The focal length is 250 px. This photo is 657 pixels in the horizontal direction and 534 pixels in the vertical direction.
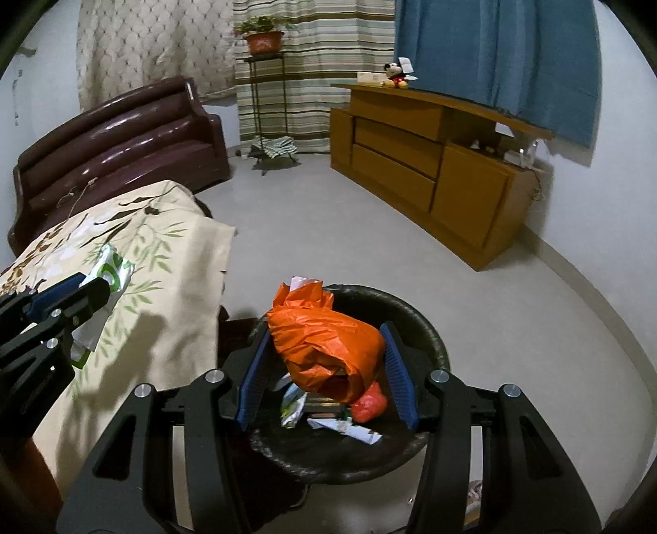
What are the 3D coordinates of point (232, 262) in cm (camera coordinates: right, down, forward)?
(-44.7, -1.2, 111.9)

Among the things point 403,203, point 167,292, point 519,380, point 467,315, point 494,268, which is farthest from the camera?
point 403,203

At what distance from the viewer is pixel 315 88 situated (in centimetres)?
172.3

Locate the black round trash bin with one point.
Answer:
(435, 341)

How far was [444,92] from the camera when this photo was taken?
1212 millimetres

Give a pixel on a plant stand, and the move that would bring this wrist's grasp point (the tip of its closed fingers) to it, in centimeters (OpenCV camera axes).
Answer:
(285, 89), offset (-34.7, -143.5, 151.5)

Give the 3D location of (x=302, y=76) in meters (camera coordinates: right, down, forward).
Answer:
(-0.220, -1.559, 1.660)

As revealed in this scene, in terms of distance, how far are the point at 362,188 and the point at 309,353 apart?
1652mm

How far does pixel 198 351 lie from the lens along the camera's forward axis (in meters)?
0.183

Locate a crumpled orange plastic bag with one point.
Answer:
(324,345)

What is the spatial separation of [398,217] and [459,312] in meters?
0.670

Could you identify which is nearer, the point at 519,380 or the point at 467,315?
the point at 519,380

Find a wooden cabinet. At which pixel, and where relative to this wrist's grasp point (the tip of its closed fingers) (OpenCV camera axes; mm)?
(431, 164), offset (475, -504, 910)

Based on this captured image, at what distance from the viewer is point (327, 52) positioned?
149.4 cm

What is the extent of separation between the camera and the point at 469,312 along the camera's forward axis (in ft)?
2.871

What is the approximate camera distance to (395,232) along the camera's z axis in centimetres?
125.9

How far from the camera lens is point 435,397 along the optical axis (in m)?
0.067

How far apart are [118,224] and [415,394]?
46.3 centimetres

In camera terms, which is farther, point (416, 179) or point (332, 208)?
point (332, 208)

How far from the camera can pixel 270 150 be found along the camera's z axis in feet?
5.902

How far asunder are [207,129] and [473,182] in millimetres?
1762
